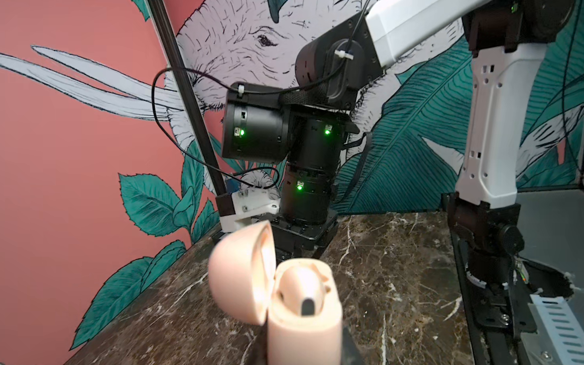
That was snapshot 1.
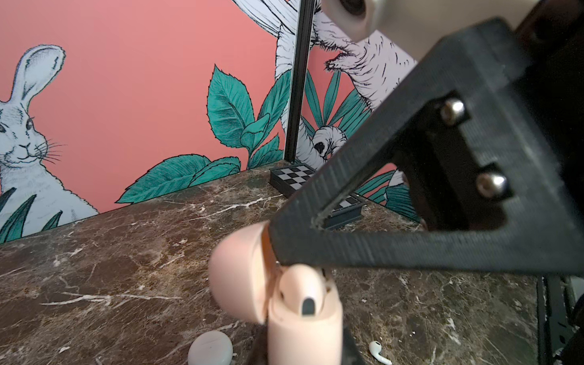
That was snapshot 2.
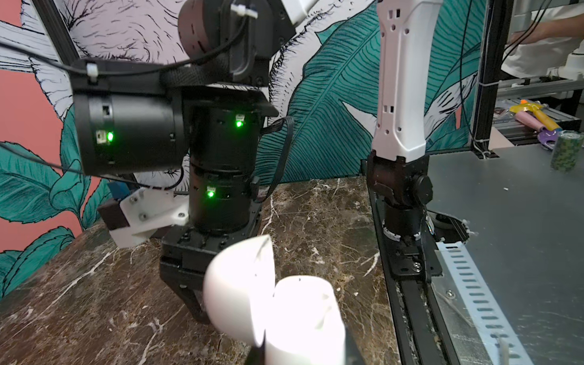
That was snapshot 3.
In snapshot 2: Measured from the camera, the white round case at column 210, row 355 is 31 cm away.
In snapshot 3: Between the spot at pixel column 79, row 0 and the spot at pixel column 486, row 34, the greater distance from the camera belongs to the spot at pixel column 79, row 0.
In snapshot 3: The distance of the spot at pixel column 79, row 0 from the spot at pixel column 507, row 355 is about 102 cm.
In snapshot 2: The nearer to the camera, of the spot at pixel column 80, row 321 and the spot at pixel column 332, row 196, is the spot at pixel column 332, row 196.
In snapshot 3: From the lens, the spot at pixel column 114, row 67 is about 16 cm away.
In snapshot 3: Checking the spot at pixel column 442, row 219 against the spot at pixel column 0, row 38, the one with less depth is the spot at pixel column 442, row 219.
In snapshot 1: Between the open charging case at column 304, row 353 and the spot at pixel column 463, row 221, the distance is 42 cm.
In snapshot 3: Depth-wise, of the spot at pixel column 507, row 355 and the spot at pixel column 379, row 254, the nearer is the spot at pixel column 507, row 355.
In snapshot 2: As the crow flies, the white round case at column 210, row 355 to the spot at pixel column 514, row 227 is 33 cm.
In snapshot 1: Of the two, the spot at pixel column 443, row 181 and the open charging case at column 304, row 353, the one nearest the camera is the open charging case at column 304, row 353.
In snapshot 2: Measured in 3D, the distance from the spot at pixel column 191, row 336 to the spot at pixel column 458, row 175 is 37 cm.
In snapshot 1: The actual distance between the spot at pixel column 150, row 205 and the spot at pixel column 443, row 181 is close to 81 cm.
